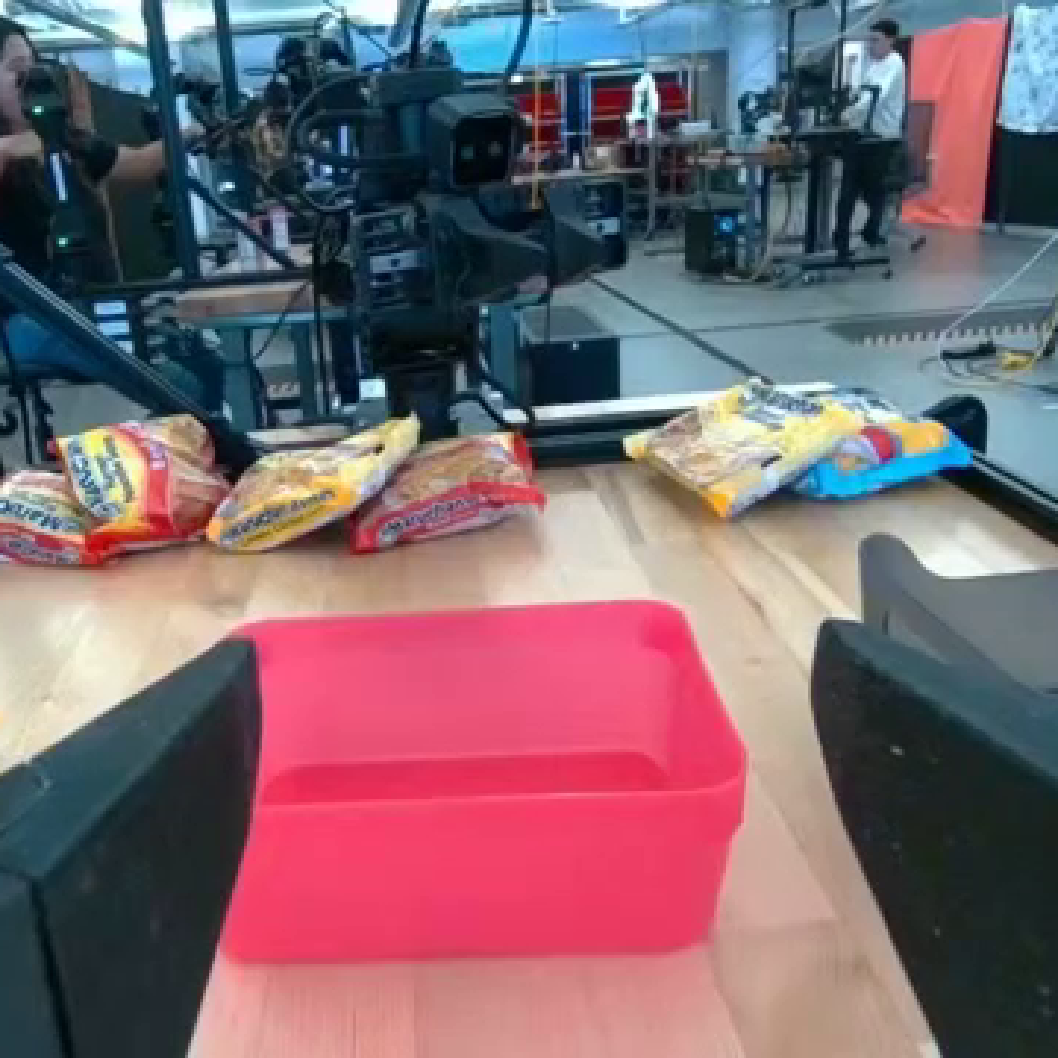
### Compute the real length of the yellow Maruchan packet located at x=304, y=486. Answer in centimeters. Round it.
approx. 15 cm

